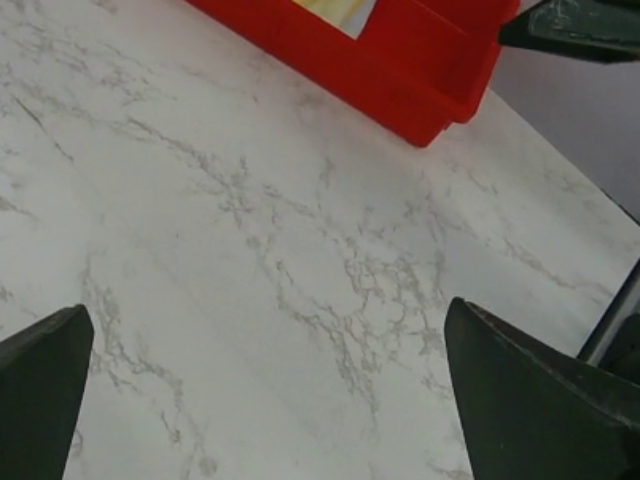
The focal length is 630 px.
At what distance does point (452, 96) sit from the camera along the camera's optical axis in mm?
697

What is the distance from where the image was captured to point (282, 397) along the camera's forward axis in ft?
1.575

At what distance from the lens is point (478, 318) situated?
0.444ft

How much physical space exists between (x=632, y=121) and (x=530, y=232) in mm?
236

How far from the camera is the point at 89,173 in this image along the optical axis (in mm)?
515

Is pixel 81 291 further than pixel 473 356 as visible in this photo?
Yes

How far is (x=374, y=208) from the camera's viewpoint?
2.048ft

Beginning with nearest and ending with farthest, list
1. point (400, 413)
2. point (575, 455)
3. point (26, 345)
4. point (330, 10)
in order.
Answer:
point (575, 455) < point (26, 345) < point (400, 413) < point (330, 10)

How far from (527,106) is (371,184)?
351mm

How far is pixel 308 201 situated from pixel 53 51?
27.8 cm

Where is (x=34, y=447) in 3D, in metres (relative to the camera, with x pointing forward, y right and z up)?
(0.111, -0.053, -0.038)

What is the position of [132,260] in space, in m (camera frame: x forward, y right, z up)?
(0.489, -0.149, -0.016)

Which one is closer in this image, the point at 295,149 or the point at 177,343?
the point at 177,343

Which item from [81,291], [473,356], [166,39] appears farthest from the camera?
[166,39]

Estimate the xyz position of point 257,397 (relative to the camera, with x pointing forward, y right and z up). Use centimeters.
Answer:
(47.2, -4.8, -12.0)

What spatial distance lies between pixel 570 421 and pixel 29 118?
20.86 inches

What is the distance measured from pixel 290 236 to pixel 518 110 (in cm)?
47.0

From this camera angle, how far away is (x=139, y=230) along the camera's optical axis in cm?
50.6

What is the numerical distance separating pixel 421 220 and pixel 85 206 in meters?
0.327

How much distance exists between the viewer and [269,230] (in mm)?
559

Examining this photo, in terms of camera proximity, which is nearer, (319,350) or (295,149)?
(319,350)

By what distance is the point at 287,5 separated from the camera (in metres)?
0.617

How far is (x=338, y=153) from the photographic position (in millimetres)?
645
